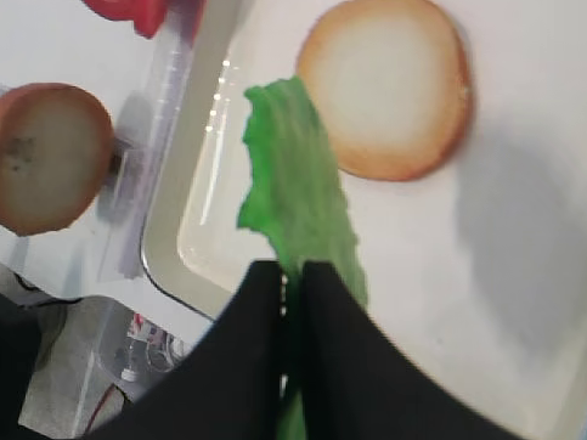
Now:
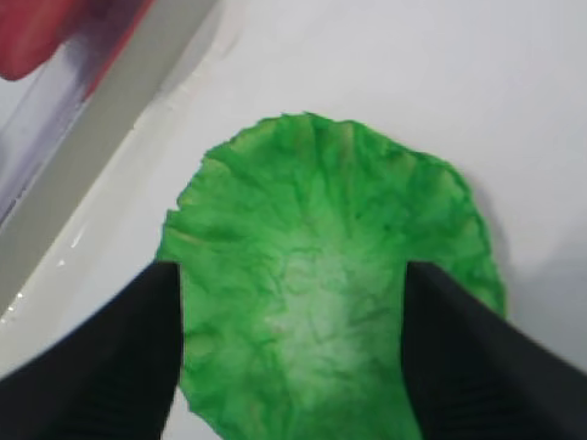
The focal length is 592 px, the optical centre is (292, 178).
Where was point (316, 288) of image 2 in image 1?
[375, 87]
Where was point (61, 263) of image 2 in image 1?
[209, 159]
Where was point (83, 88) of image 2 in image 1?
[187, 40]
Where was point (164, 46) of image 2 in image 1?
out of view
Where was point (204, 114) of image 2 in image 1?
[271, 25]
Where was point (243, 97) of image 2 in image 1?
[293, 3]
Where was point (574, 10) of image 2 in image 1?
out of view
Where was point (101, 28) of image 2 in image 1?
out of view
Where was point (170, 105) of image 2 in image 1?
[247, 29]
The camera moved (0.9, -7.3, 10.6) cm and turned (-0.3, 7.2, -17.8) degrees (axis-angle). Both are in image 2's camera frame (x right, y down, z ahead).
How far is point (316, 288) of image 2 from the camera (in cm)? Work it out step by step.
In image 1: (375, 87)
Lens distortion: small
With the camera's turn undone = (375, 87) rotated by (0.3, -7.2, 17.8) degrees = (325, 103)
Disparity in y = 103 − 288 = -185 px
Pixels from centre = 103 − 178 = -75 px
Depth = (focal length × move down − pixels from centre × move ahead) / disparity = (592 × (-7.3) − (-75) × 10.6) / (-185) = (-4321.6 − (-795)) / (-185) = -3526.6 / (-185) = 19.1 cm
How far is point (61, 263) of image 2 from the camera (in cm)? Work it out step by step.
In image 1: (209, 159)
Lens distortion: small
With the camera's turn undone = (209, 159) rotated by (0.3, -7.2, 17.8) degrees = (143, 119)
Disparity in y = 119 − 263 = -144 px
Pixels from centre = 119 − 178 = -59 px
Depth = (focal length × move down − pixels from centre × move ahead) / disparity = (592 × (-7.3) − (-59) × 10.6) / (-144) = (-4321.6 − (-625.4)) / (-144) = -3696.2 / (-144) = 25.7 cm
